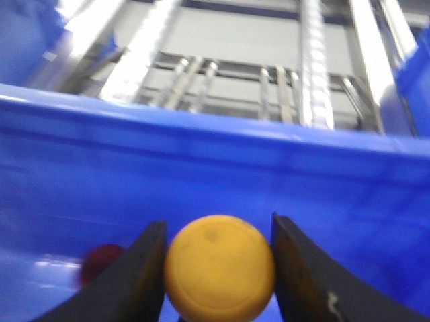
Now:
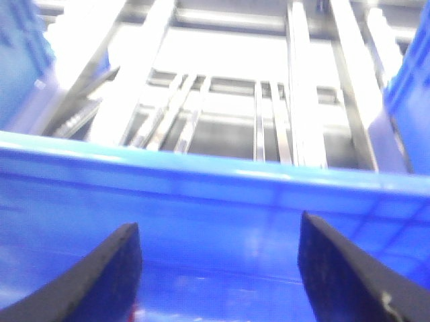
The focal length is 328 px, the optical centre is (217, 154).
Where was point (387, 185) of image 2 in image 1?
[400, 147]
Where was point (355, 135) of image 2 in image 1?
[363, 117]
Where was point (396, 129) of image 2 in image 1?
[408, 108]
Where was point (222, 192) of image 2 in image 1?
[229, 152]
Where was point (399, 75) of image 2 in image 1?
[413, 54]
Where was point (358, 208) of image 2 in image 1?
[369, 171]
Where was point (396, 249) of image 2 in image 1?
[405, 218]
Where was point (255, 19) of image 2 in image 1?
[267, 1]
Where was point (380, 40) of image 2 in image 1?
[394, 23]
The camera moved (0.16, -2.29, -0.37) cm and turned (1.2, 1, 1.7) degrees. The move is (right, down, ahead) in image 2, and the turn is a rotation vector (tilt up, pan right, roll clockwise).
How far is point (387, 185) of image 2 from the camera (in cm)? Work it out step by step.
In image 1: (400, 147)
Lens distortion: small
Corrected for the turn = (400, 147) rotated by (-1.2, -1, -1.7) degrees = (392, 149)
Parallax in y = 149 - 185 = -36 px
Pixels from centre = 149 - 154 = -5 px
Depth = (focal length · move down - pixels from centre · move ahead) / parallax = (328 · (-2.29) - (-5) · (-0.37)) / (-36) = (-751.12 - 1.85) / (-36) = -752.97 / (-36) = 20.9 cm
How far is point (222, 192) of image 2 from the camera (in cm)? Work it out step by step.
In image 1: (229, 152)
Lens distortion: small
Corrected for the turn = (229, 152) rotated by (-1.2, -1, -1.7) degrees = (223, 159)
Parallax in y = 159 - 192 = -33 px
Pixels from centre = 159 - 154 = 5 px
Depth = (focal length · move down - pixels from centre · move ahead) / parallax = (328 · (-2.29) - 5 · (-0.37)) / (-33) = (-751.12 - (-1.85)) / (-33) = -749.27 / (-33) = 22.7 cm
